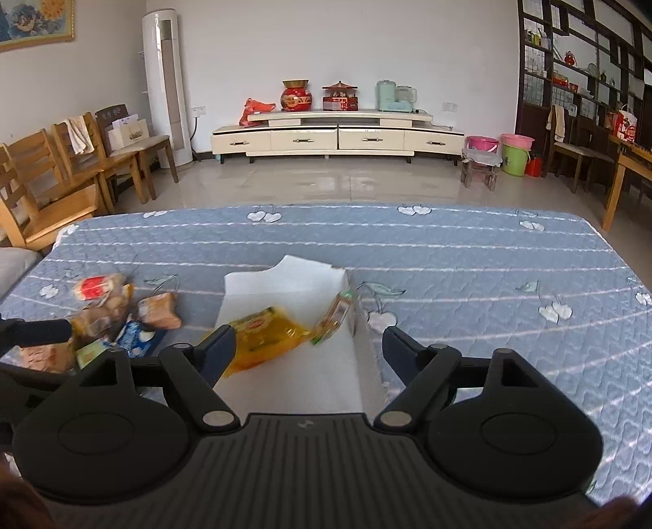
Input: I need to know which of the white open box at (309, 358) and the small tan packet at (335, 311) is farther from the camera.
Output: The small tan packet.
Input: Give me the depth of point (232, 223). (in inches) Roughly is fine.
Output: 19 inches.
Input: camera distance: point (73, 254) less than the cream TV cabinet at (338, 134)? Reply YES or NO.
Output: YES.
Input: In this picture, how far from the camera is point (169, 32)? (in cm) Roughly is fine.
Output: 181 centimeters.
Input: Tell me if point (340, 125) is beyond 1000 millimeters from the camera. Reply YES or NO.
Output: YES.
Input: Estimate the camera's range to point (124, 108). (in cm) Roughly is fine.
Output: 185 centimeters.
